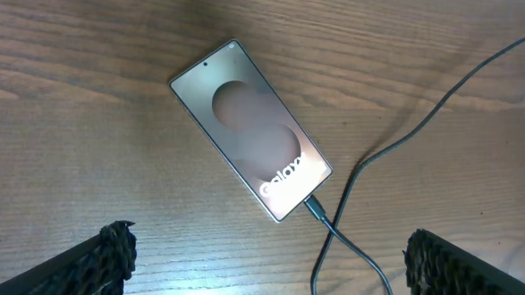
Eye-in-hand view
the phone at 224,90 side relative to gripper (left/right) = left
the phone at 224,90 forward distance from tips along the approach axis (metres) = 0.189
